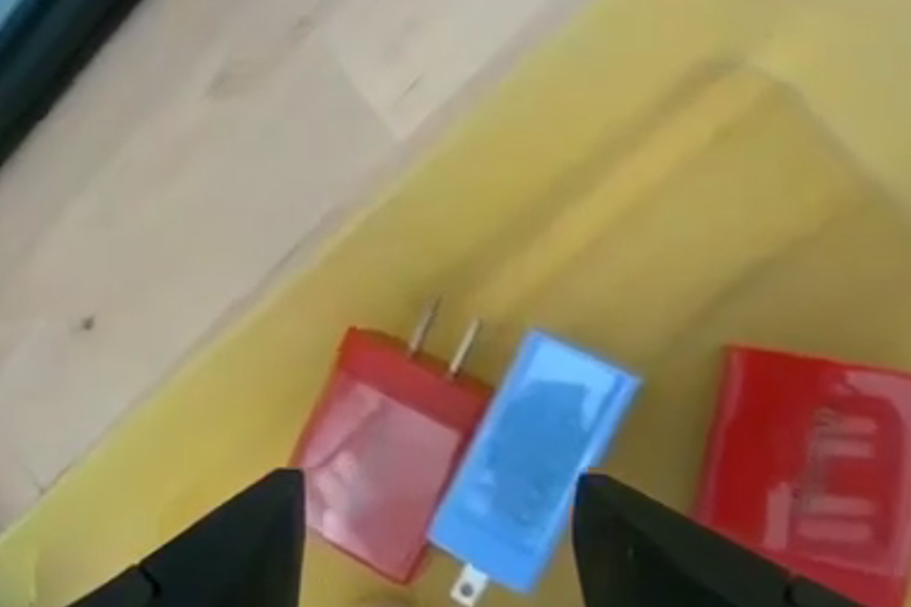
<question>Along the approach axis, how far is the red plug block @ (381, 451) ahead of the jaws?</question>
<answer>8.8 cm</answer>
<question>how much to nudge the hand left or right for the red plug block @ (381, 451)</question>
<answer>left by 0.6 cm</answer>
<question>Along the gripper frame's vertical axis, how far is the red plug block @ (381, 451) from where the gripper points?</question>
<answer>down by 3.5 cm</answer>
